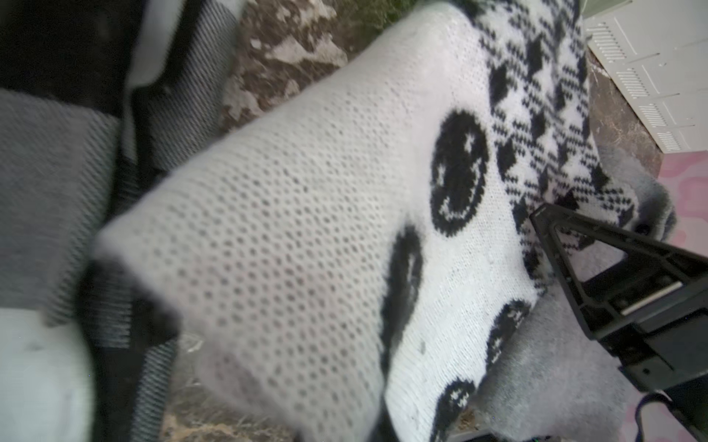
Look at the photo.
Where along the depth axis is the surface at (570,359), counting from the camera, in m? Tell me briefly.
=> The depth is 0.260 m.
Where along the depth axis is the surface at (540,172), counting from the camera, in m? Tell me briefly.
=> The depth is 0.175 m.
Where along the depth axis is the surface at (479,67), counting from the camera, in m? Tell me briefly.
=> The depth is 0.139 m.
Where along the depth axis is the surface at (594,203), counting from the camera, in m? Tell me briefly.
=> The depth is 0.194 m.
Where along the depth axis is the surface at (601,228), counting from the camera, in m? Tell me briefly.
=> The depth is 0.161 m.
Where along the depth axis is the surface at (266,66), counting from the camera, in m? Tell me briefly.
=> The depth is 0.137 m.
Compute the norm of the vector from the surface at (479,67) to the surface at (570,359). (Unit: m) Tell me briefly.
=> I get 0.297 m.
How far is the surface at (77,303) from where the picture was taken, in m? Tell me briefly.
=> About 0.098 m.
